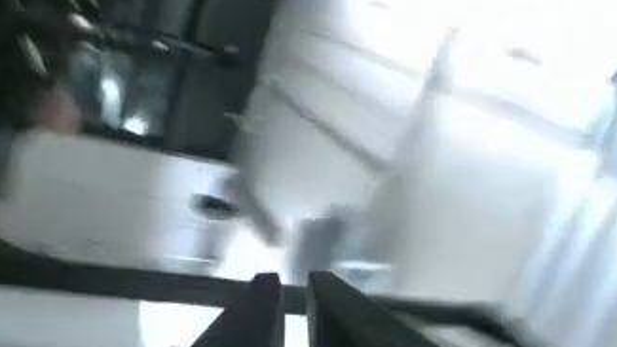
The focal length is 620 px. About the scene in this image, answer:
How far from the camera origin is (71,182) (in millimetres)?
4341

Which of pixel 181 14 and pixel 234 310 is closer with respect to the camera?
pixel 234 310

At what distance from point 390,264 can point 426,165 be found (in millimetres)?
591

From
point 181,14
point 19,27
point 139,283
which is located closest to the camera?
point 19,27

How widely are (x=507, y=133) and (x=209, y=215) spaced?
8.997ft

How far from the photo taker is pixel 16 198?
4064mm

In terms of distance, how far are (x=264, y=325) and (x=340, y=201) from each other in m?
3.89

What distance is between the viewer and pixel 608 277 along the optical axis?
1.96 m

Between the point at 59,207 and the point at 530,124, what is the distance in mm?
3186

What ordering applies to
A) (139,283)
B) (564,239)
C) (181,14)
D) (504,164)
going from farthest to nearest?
(181,14) → (504,164) → (564,239) → (139,283)

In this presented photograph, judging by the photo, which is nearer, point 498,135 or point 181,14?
point 498,135

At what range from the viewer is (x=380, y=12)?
382.4 cm

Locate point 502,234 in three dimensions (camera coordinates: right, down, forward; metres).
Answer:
(0.840, 0.270, 2.802)

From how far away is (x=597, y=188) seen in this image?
2023 millimetres

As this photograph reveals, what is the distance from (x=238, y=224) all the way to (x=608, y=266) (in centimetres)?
341.6

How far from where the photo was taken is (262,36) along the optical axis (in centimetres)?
484.2

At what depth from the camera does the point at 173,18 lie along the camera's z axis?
4.44 meters

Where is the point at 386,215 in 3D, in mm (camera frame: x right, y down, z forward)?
(428, 240, 3552)

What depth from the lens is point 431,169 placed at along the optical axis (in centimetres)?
326.2

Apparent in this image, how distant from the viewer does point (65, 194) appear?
169.66 inches

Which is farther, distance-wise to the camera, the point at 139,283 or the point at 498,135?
the point at 498,135

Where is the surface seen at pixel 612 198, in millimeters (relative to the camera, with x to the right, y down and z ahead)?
(918, 78, 1975)

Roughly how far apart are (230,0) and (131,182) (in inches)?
61.51
